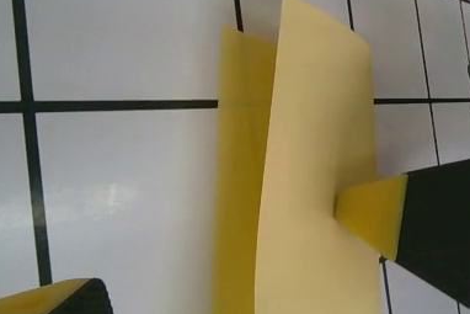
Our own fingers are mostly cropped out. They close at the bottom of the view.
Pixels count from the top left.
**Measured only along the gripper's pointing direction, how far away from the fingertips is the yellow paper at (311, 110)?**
Close to 156 millimetres.

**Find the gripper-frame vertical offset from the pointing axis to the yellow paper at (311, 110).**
Shift 31 millimetres down.

